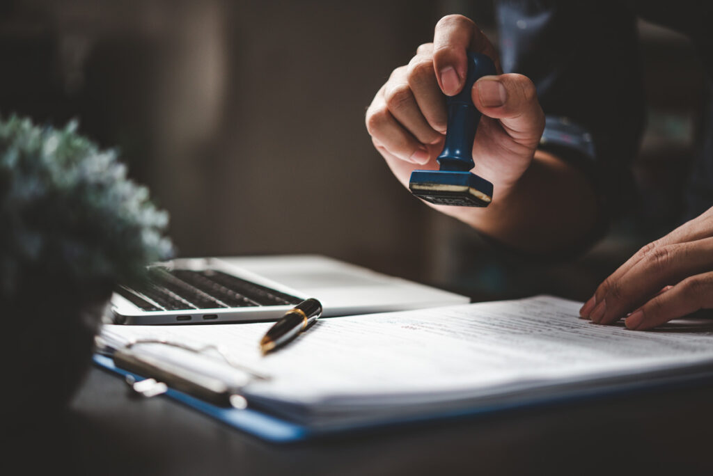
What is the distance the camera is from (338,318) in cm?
49

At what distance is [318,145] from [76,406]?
186 centimetres

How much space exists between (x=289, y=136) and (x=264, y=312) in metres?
1.67

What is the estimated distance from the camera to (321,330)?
436 mm

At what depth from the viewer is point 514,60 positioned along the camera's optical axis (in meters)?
0.94

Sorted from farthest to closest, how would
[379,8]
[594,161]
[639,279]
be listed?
[379,8] > [594,161] > [639,279]

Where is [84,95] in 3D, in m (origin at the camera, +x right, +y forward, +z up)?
(-0.85, 1.87, 0.45)

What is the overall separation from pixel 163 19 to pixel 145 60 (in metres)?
0.15

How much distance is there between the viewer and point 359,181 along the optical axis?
218 cm

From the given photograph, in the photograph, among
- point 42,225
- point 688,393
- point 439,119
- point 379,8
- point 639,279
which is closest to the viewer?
point 42,225

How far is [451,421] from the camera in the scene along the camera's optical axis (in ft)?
0.95

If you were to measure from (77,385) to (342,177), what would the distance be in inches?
74.7

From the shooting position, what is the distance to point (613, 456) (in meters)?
0.27

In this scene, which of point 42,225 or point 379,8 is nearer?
point 42,225

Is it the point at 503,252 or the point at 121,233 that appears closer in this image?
the point at 121,233

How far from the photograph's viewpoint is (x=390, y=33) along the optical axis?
211 centimetres

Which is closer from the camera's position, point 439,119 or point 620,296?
point 620,296

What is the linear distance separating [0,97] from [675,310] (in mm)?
1795

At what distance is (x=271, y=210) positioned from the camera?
6.91ft

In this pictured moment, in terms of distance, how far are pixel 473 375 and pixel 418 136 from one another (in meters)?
0.34

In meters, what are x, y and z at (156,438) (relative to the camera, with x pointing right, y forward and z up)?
(-0.09, 0.27, -0.09)

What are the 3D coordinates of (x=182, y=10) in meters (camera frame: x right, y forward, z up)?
(-0.59, 2.03, 0.78)

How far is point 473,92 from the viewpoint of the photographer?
0.50m
